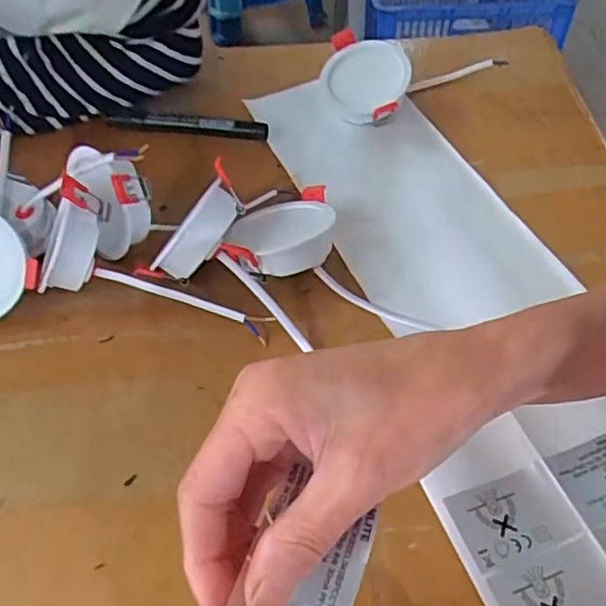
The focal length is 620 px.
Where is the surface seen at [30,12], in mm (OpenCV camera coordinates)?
(-200, -213, 473)

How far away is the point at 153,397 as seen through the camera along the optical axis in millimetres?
361

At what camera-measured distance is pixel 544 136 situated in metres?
0.499

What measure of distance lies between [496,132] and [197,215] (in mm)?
265

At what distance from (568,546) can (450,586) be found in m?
0.061

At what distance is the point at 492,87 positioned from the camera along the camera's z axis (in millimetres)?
540

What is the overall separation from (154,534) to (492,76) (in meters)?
0.455

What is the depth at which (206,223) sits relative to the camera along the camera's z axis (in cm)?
37.8

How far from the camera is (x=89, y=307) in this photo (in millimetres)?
405

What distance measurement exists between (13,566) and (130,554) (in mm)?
55

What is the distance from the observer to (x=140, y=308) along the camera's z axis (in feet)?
1.314

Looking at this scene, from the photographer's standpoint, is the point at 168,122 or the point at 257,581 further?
the point at 168,122

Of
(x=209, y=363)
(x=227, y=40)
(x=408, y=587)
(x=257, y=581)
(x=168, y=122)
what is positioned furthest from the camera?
(x=227, y=40)

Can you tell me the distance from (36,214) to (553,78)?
17.03 inches

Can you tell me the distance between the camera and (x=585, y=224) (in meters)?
0.437

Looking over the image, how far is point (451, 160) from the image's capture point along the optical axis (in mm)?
482

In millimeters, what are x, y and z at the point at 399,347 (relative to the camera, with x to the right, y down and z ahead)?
(34, 15, 214)

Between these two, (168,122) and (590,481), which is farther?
(168,122)

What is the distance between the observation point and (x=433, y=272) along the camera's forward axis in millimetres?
413

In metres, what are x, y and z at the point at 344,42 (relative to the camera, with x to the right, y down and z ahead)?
(0.035, -0.217, 0.529)

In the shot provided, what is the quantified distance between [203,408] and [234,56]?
0.376 m

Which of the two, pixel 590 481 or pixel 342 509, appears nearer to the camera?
pixel 342 509

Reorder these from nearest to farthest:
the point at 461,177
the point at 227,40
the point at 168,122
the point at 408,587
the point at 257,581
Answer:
the point at 257,581 < the point at 408,587 < the point at 461,177 < the point at 168,122 < the point at 227,40
